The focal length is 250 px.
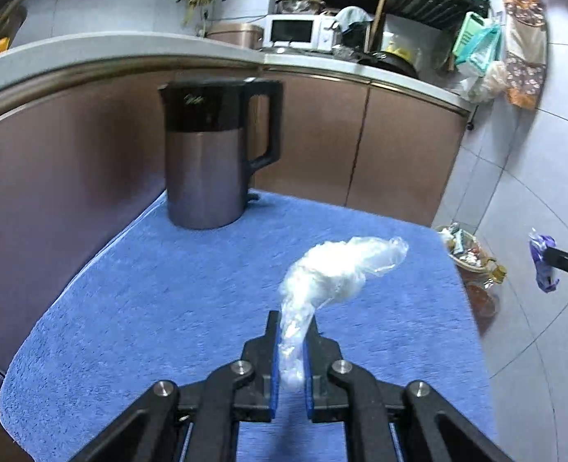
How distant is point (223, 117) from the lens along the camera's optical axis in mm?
336

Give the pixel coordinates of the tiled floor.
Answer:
(542, 180)

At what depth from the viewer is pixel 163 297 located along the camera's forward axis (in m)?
0.285

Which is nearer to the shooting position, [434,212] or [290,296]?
[290,296]

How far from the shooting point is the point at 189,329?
0.830ft

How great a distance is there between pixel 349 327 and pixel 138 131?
0.468 meters

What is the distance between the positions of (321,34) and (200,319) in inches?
60.58

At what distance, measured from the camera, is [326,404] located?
6.1cm

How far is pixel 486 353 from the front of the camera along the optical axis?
1.995 feet

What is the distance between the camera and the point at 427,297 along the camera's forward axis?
0.316 m

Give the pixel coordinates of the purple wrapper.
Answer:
(541, 266)

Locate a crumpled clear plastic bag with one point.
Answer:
[337, 271]

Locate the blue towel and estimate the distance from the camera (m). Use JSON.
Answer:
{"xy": [151, 304], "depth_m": 0.273}

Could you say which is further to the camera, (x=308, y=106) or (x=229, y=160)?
(x=308, y=106)

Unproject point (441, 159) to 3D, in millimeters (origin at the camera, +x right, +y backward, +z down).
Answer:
(693, -936, -331)

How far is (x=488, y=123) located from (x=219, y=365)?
3.519 feet

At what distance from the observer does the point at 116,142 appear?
336mm

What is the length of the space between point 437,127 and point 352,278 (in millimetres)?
1065

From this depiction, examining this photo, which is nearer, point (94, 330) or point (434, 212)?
point (94, 330)

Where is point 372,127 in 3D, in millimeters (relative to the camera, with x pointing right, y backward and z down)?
(363, -949, -437)

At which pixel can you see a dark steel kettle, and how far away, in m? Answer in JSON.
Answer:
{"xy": [213, 156], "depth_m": 0.358}

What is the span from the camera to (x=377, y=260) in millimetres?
134
